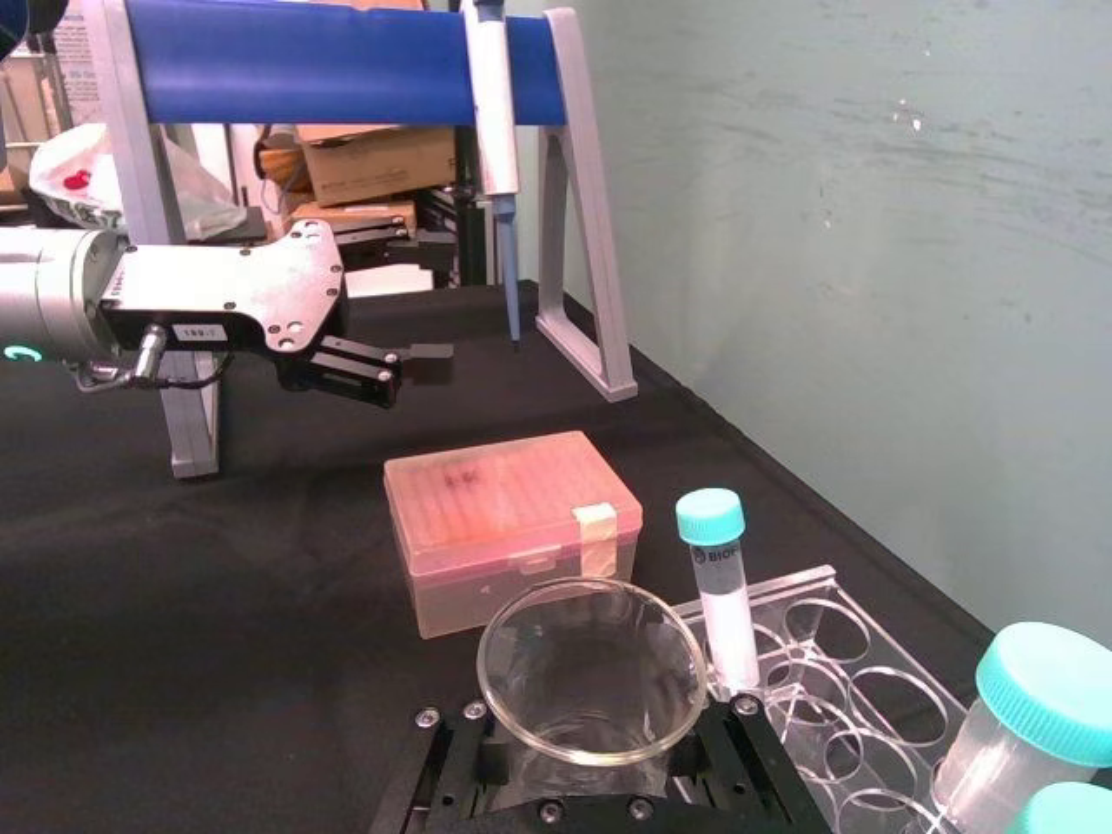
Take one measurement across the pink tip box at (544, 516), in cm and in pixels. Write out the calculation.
Actual size: about 12.0 cm
Opposite edges: (400, 551), (634, 495)
Size in the image = sqrt((634 - 400)^2 + (551 - 495)^2) = 241 px
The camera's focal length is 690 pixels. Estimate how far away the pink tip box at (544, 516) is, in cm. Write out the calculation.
Depth = focal length * actual size / size in the image = 690 * 12.0 / 241 = 34.4 cm
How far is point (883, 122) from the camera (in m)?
0.664
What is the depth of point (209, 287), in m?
0.297
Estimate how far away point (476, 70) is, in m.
0.433
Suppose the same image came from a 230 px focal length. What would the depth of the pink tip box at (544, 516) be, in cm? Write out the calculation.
Depth = focal length * actual size / size in the image = 230 * 12.0 / 241 = 11.5 cm
